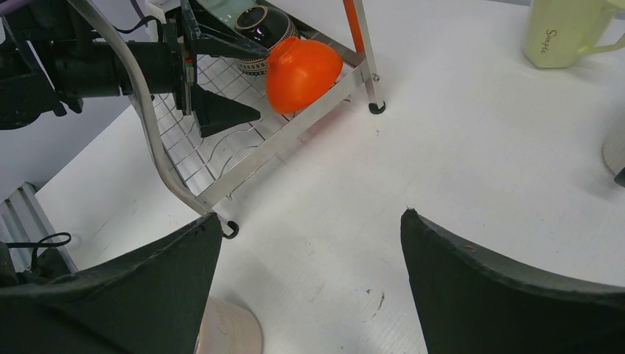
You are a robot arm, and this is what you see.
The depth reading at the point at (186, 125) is 0.505 metres.
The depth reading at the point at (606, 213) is 0.303 metres.
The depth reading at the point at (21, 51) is 0.263 metres.
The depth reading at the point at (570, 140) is 0.347 metres.
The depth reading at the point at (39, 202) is 0.574 metres.
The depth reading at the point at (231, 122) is 0.407 metres.
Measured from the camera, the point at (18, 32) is 0.261 metres away.
